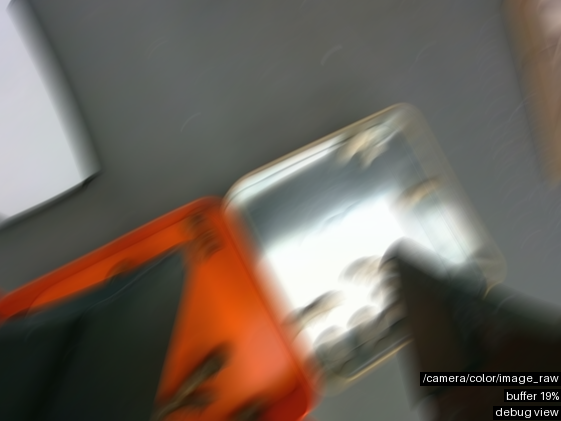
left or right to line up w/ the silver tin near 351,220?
From what I can see, right.

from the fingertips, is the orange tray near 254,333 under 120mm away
nope

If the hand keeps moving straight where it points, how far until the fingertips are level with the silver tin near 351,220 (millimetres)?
Roughly 130mm.

